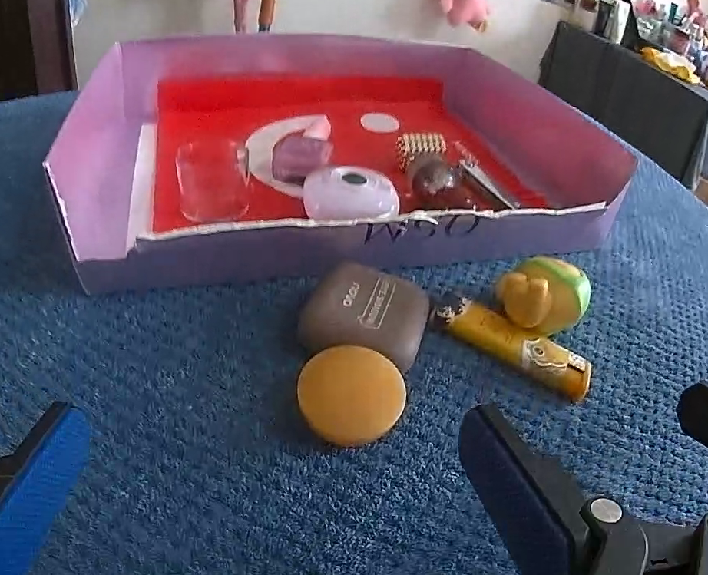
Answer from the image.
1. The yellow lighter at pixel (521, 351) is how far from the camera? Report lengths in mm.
About 191mm.
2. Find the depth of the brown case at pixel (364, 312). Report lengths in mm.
Approximately 183mm.
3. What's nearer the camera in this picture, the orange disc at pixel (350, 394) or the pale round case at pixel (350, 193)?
Should be the orange disc.
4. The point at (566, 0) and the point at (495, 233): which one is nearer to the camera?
The point at (495, 233) is nearer.
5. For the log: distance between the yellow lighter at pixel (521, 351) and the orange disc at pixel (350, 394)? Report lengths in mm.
My estimate is 82mm.
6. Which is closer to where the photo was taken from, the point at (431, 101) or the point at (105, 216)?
The point at (105, 216).
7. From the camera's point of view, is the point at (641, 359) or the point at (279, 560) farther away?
The point at (641, 359) is deeper.
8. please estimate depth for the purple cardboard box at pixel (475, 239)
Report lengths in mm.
About 228mm.
